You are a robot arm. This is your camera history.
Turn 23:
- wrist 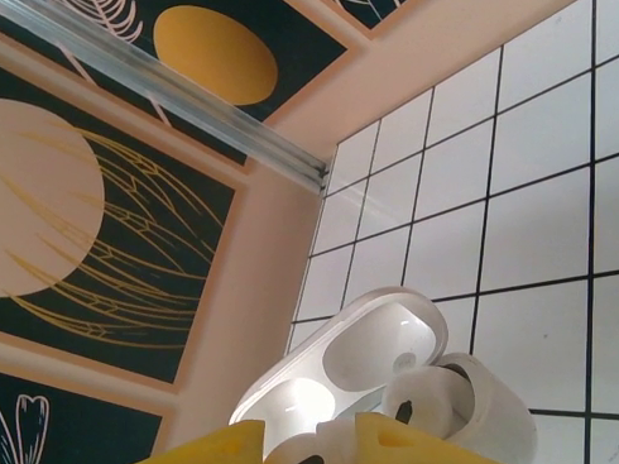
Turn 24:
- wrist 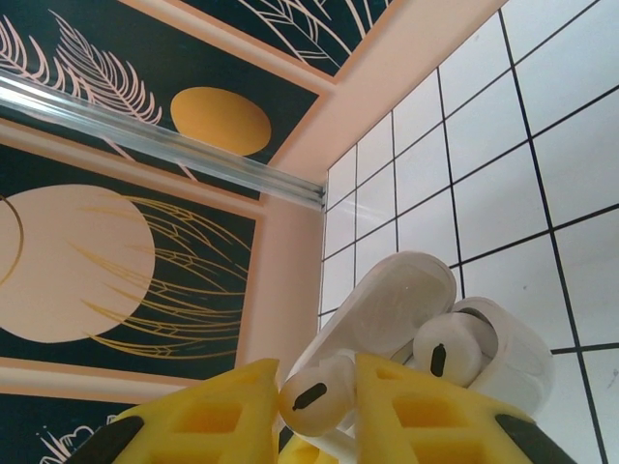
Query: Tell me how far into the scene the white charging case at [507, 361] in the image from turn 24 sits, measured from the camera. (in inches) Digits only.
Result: 3.9
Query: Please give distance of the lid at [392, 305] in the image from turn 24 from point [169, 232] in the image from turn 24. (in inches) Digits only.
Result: 24.7
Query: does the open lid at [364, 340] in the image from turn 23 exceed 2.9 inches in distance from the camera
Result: yes
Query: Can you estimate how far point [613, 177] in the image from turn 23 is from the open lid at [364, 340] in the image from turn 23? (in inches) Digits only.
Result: 14.3
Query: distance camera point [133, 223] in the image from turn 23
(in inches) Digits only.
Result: 26.9
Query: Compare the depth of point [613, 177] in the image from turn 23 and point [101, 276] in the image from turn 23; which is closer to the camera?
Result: point [613, 177] in the image from turn 23
